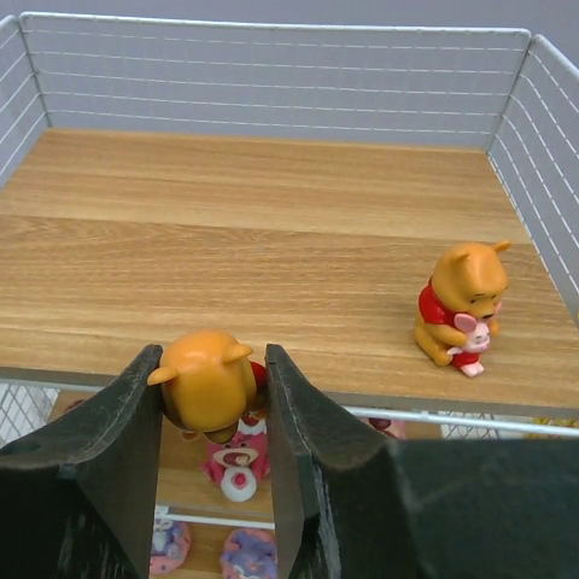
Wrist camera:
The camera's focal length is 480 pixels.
From the image, the width of the orange-yellow toy at (205, 374) is estimated at 3.0 centimeters.
The orange-yellow toy at (205, 374) sits 12.3 centimeters from the camera.
